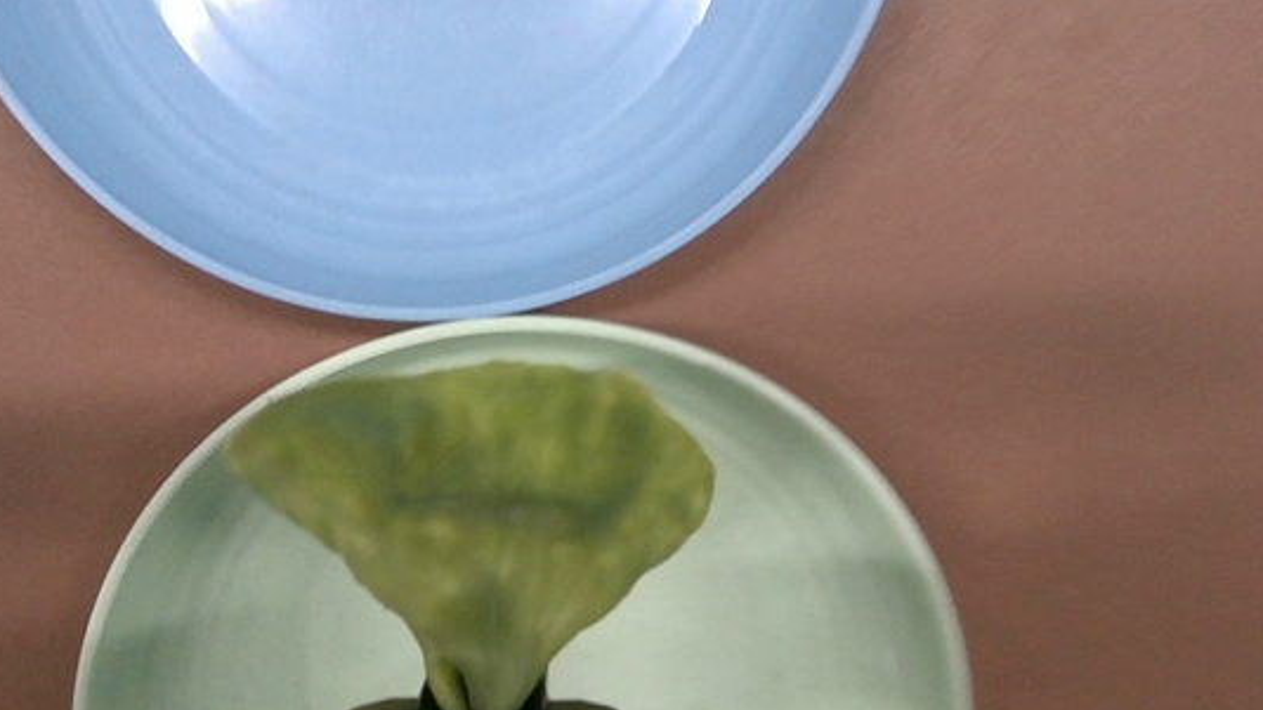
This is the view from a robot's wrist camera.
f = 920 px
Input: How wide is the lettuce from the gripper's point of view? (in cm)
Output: The physical width of the lettuce comes out to 5 cm.
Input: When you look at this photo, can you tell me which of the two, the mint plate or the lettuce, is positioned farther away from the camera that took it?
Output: Between the mint plate and the lettuce, the one lying at greater depth is the mint plate.
